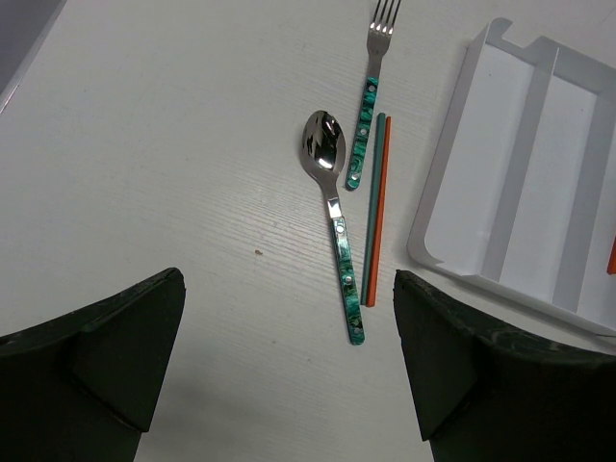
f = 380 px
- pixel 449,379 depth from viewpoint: 9.1 centimetres.
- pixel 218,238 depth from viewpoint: 33.6 centimetres.
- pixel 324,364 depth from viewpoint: 33.2 centimetres.
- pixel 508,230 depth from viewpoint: 35.9 centimetres.
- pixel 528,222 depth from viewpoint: 38.1 centimetres.
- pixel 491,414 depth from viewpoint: 7.2 centimetres.
